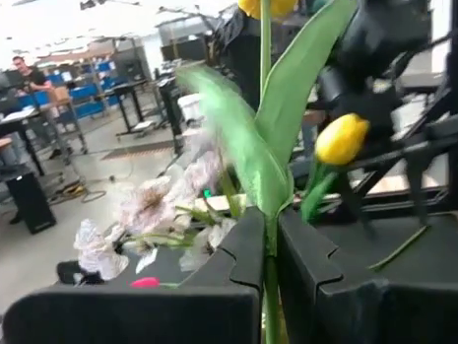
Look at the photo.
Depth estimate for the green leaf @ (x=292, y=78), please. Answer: 12.2 cm
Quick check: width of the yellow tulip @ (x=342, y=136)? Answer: 3.8 cm
